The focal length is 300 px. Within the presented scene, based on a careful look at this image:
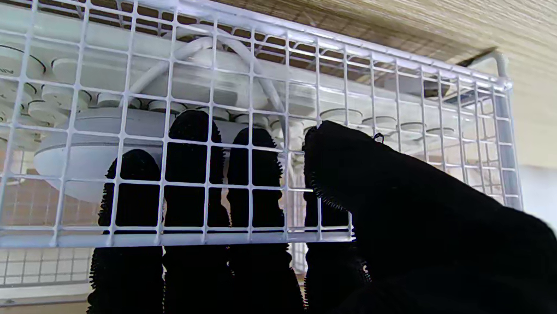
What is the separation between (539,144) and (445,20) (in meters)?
0.399

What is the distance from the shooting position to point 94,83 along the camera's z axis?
118 mm

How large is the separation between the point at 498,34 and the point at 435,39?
0.032m

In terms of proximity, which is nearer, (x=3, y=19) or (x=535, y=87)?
(x=3, y=19)

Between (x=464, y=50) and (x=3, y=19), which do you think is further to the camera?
(x=464, y=50)

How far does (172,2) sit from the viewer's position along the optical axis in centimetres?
11.1

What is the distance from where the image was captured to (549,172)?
61.5 centimetres

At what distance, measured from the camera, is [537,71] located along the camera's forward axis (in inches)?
8.12

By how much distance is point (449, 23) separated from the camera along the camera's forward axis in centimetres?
15.4

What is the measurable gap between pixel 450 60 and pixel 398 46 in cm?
4.3

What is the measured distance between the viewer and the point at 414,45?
17.2 cm

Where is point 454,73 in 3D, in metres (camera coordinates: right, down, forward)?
(0.092, -0.044, 0.157)

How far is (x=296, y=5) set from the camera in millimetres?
141

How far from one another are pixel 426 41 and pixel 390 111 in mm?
51

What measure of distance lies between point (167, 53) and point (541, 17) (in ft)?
0.589

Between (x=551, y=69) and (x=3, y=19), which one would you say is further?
(x=551, y=69)

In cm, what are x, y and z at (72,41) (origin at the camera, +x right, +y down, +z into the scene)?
(-7.4, -4.1, 10.6)

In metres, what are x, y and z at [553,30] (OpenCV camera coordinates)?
(0.147, -0.067, 0.158)

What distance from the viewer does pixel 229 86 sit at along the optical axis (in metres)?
0.127

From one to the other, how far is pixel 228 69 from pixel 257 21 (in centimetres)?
2.3

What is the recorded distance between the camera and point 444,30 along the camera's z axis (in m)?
0.159
